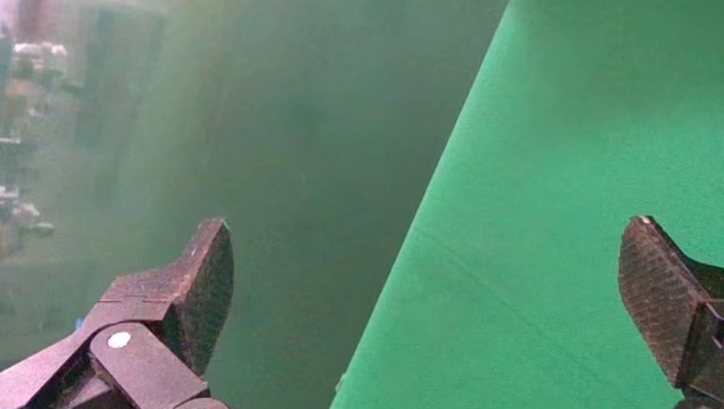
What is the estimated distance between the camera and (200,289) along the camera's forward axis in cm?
13.4

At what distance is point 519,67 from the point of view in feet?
0.907

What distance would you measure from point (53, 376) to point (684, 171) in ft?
0.721

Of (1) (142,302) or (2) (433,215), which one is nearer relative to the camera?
(1) (142,302)

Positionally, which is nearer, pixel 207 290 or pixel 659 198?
pixel 207 290

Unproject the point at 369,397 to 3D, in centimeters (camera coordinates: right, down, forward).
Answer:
(0.5, 11.3, 35.4)

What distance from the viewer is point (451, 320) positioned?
12.17 inches

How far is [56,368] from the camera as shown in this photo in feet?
0.339

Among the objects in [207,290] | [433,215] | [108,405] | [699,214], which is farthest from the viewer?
[433,215]

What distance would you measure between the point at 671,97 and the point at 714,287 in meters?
0.134

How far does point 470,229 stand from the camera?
29.9cm

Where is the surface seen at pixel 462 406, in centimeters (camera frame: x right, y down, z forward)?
(5.2, 10.4, 30.6)

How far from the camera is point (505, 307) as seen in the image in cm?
28.6

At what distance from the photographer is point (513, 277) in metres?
0.282

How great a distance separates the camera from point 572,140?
0.850 ft

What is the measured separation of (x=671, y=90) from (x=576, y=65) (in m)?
0.042

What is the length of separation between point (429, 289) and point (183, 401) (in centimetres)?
23.6

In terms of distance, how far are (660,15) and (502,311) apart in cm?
14.6

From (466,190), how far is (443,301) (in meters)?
0.060

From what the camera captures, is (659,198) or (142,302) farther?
(659,198)

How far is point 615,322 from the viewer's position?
0.816ft

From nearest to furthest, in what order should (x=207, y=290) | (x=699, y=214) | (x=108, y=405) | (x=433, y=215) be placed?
(x=108, y=405), (x=207, y=290), (x=699, y=214), (x=433, y=215)

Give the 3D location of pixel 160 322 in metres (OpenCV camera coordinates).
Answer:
(-0.038, 0.022, 0.115)
